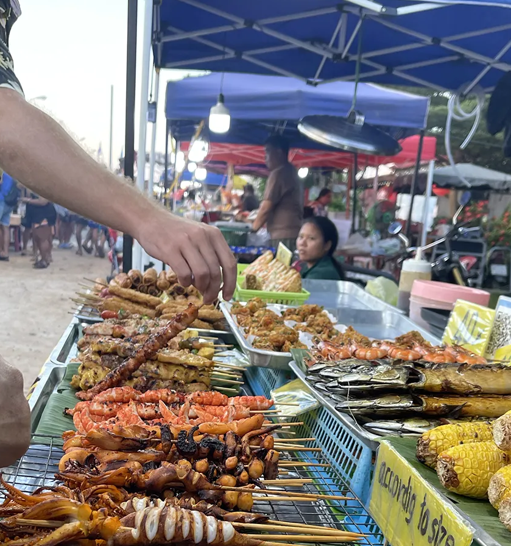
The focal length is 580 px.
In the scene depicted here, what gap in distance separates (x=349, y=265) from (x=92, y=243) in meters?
14.0

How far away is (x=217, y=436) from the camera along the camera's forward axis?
2272 mm

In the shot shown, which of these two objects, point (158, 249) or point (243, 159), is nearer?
point (158, 249)

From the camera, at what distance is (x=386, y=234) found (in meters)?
18.9

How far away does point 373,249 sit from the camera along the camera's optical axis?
13.4m

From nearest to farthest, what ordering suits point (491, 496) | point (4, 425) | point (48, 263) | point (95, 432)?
point (4, 425) → point (491, 496) → point (95, 432) → point (48, 263)

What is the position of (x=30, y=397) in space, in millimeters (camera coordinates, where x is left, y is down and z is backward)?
(1095, 602, -2851)

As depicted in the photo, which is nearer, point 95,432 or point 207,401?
point 95,432

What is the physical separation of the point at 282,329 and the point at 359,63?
5.21 meters

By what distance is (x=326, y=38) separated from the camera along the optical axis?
8.24 meters

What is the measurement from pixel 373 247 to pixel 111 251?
6.82 meters

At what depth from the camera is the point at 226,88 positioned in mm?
9410

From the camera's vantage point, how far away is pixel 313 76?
9.80m

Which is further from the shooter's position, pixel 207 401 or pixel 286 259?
pixel 286 259

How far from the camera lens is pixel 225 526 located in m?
1.60

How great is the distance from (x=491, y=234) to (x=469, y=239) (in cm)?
243

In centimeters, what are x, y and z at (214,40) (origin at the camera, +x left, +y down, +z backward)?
(61, -349, -854)

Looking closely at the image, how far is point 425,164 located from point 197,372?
17312mm

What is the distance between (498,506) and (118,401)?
1.86m

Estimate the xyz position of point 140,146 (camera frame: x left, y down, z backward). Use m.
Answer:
(1.32, -1.46, -6.61)

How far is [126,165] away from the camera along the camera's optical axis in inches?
240

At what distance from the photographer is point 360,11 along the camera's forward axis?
693cm

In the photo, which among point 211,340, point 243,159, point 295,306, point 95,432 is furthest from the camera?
point 243,159
